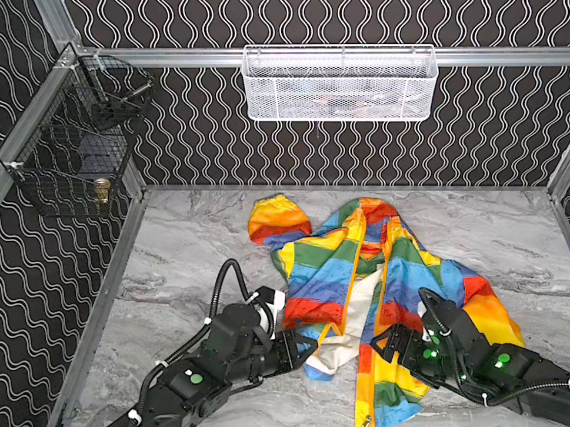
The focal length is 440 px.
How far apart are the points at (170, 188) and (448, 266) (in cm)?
78.9
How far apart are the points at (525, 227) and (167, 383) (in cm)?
94.5
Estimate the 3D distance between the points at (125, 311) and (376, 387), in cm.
58.1
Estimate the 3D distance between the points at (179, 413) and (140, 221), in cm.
72.7
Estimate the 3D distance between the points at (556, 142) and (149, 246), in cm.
108.1
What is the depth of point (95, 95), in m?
0.988
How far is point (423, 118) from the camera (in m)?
0.936
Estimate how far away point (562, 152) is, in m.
1.171
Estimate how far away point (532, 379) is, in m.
0.566
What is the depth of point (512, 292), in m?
1.019
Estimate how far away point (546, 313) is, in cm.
98.4
